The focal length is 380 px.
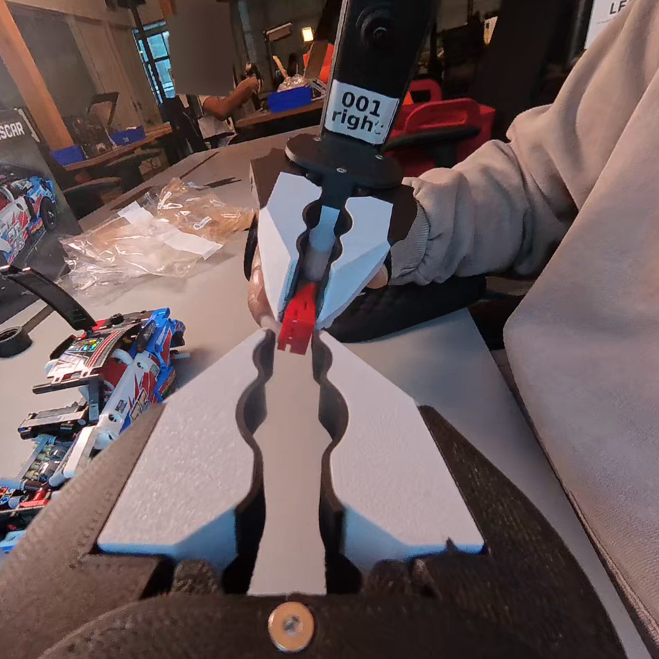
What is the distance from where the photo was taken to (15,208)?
593 mm

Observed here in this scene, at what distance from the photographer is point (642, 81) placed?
0.940ft

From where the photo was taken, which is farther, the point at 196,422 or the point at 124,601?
the point at 196,422

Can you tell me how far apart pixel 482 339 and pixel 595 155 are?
155mm

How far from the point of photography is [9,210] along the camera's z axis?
0.583m

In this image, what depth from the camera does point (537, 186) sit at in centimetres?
37.0

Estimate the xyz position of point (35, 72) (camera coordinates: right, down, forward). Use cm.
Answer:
(-264.0, -227.2, 339.5)

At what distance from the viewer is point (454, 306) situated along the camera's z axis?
0.386 metres

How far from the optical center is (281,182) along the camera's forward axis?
0.672ft

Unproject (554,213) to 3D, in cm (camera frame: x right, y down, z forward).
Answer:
(20.0, -10.1, 37.4)

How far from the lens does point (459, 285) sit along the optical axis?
0.402m

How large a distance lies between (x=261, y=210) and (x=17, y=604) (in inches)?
6.63

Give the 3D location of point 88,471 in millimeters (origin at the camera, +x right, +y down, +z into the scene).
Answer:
(-49, 29, 70)

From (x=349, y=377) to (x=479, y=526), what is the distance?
50 mm

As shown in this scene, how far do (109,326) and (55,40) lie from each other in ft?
19.156

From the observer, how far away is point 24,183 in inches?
24.04

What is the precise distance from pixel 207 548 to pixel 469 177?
1.248 ft

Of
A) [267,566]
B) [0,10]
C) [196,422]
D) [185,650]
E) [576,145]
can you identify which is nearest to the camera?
[185,650]

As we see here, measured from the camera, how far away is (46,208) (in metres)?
0.646

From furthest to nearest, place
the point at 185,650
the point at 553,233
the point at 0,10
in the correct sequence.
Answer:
the point at 0,10, the point at 553,233, the point at 185,650

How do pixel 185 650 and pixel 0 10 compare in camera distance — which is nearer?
pixel 185 650

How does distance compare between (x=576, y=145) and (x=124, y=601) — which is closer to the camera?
(x=124, y=601)
